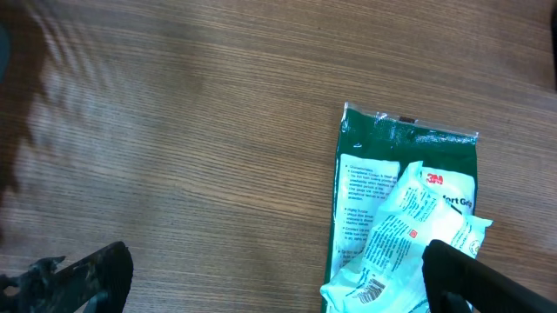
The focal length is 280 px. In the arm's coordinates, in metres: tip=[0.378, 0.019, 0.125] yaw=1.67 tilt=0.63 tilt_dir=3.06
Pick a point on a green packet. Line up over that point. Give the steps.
Green packet: at (387, 140)
Going straight down, the gripper lands at: (255, 226)
Gap right in the picture ≈ 0.114 m
Gap up in the picture ≈ 0.074 m
Picture right, in the arm's axes = (cos(yaw), sin(yaw)) = (cos(1.67), sin(1.67)) = (-0.099, 0.995)
Picture up, in the arm's axes = (-sin(yaw), cos(yaw)) = (-0.995, -0.099)
Move = gap right * picture right + gap up * picture up = 0.114 * (-0.099, 0.995) + 0.074 * (-0.995, -0.099) = (-0.085, 0.106) m
New position = tip + move = (0.378, 0.019) + (-0.085, 0.106) = (0.293, 0.125) m
Length of the move = sqrt((-0.085)^2 + 0.106^2) = 0.136 m
Lined up before the move (within 0.02 m)? 0.136 >= 0.02, so no
